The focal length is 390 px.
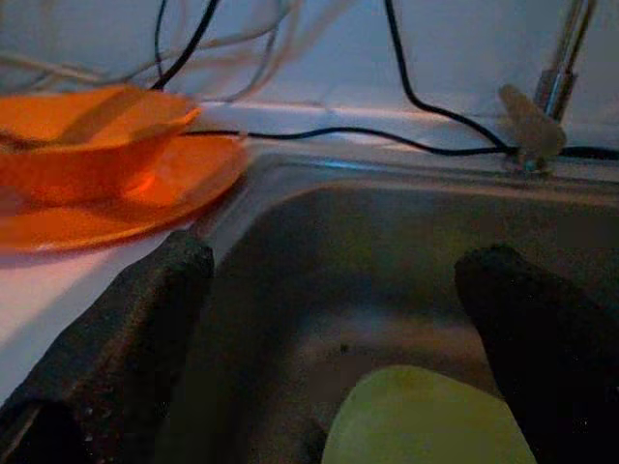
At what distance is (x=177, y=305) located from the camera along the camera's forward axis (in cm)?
7.7

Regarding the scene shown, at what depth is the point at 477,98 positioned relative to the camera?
380mm

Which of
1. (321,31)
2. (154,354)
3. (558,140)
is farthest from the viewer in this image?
(321,31)

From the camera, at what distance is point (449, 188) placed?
13.77 inches

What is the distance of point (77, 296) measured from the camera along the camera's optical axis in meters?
0.199

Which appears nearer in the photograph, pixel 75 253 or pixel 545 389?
pixel 545 389

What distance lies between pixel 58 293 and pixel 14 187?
10.3cm

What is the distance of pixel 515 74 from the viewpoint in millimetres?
363

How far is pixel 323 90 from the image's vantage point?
1.352ft

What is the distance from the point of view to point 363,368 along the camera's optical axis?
36.9 centimetres

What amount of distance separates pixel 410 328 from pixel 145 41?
409mm

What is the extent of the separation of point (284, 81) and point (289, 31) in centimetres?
5.0

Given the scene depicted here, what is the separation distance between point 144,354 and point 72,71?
0.491 m

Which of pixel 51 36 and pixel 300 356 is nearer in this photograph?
pixel 300 356

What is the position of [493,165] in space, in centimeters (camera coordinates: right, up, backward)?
(18.6, 5.8, -38.3)

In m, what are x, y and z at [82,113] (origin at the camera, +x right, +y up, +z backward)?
(-0.206, 0.102, -0.356)

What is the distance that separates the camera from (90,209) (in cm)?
27.2
